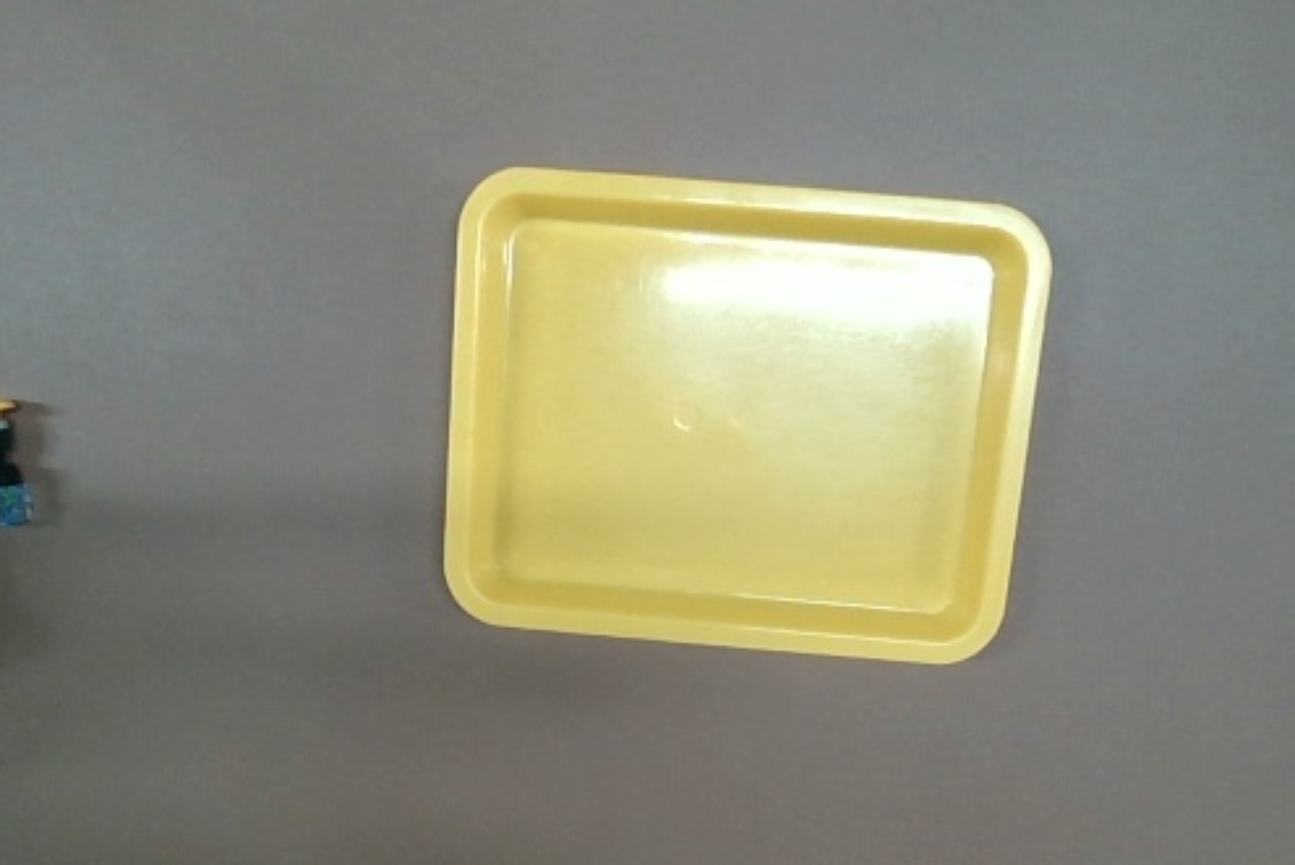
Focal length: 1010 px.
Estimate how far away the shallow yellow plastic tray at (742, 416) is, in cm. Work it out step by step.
True size ≈ 33.3 cm
Opposite edges: (452, 391), (1027, 439)
Size in pixels = √((1027 - 452)² + (439 - 391)²) = 577 px
Depth = focal length · true size / size in pixels = 1010 · 33.3 / 577 = 58.3 cm
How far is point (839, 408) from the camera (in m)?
0.603
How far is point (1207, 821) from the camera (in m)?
0.633
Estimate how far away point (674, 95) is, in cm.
57.6
